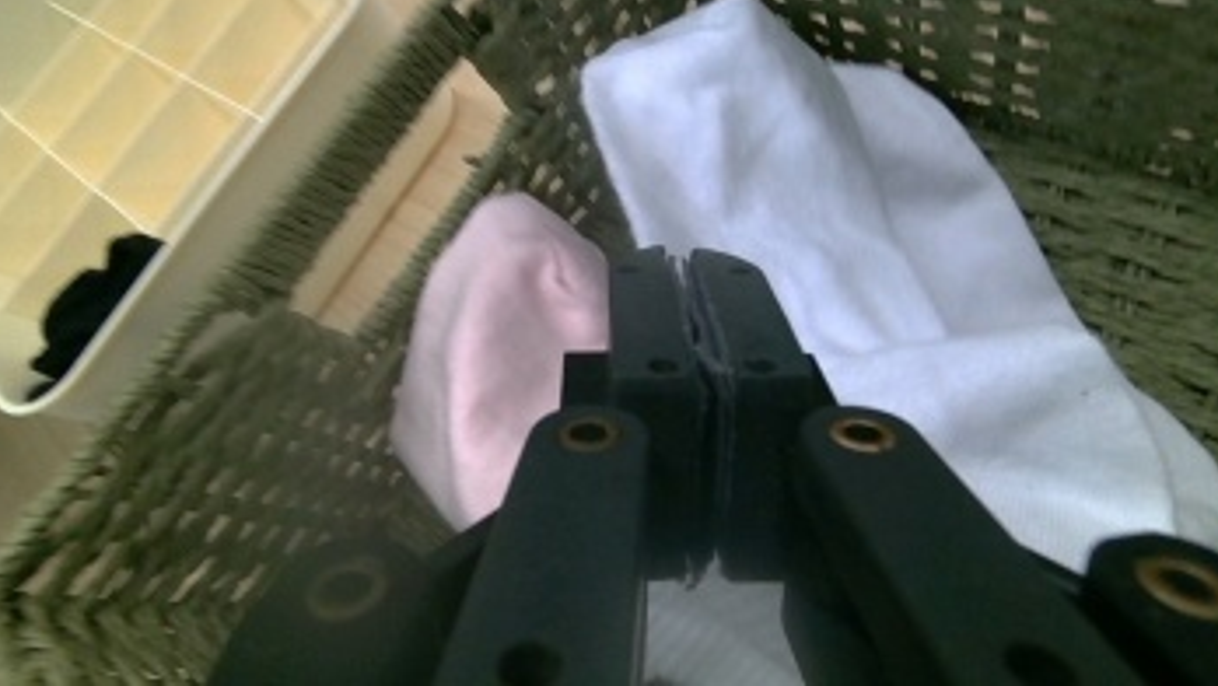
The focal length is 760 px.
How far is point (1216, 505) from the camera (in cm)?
16.8
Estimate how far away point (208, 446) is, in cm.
18.6
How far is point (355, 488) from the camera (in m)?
0.231
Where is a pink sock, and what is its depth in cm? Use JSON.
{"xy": [495, 334], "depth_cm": 19.8}
